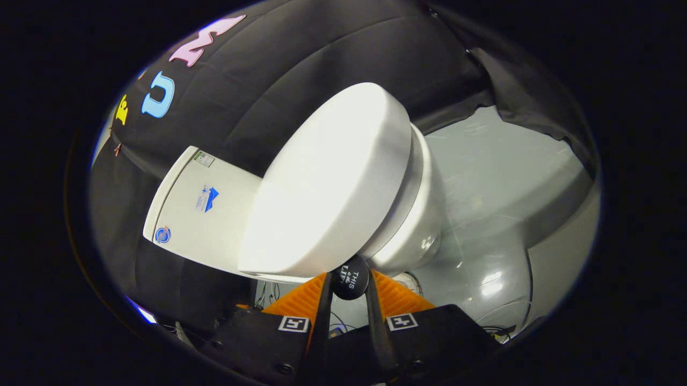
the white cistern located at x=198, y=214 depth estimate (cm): 33.4
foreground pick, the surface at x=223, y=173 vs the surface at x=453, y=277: surface at x=453, y=277
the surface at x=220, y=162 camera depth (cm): 44.3
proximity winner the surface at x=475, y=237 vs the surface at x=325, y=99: surface at x=475, y=237
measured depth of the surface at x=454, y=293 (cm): 32.4
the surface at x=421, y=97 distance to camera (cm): 50.3
